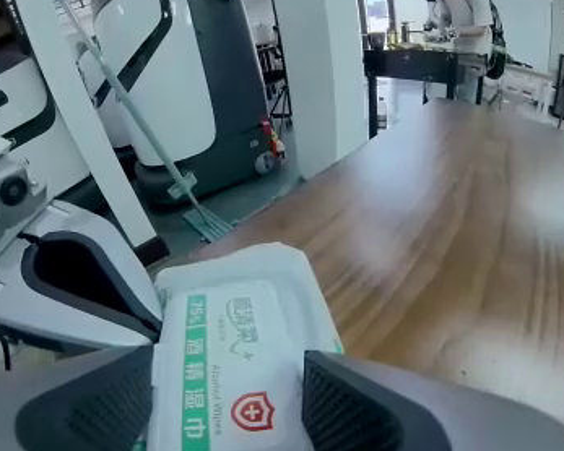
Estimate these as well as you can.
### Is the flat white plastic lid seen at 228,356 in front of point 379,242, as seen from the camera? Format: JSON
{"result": true}

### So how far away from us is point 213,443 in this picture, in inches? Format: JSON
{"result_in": 2.6}

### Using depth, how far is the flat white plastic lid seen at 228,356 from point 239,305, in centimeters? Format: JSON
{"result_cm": 3.4}

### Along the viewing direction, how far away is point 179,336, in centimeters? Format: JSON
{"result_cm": 10.7}

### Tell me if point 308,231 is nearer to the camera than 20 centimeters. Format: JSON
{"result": false}

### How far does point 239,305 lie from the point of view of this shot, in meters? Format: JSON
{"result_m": 0.126}

